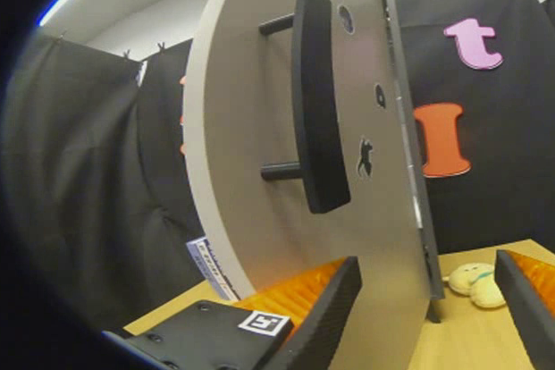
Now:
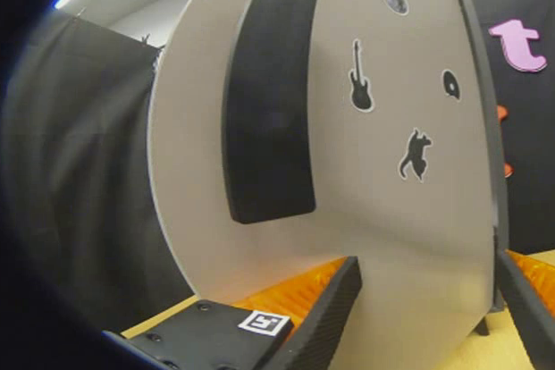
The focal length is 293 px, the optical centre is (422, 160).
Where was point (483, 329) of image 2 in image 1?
[434, 317]
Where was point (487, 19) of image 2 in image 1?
[442, 20]
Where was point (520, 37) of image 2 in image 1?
[475, 35]
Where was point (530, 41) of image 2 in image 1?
[486, 39]
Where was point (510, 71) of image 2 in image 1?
[465, 70]
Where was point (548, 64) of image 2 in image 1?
[504, 61]
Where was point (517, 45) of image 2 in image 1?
[472, 43]
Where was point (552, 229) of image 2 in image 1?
[510, 221]
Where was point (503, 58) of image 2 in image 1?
[458, 58]
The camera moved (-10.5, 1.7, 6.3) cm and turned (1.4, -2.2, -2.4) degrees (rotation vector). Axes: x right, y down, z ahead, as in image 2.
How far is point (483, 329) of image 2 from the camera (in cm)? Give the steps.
Match in image 1: (434, 317)
Lens distortion: too large to triangulate
Depth ≈ 52.9 cm
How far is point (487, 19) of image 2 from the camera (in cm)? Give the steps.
Match in image 1: (442, 20)
Lens distortion: too large to triangulate
Depth ≈ 102.8 cm
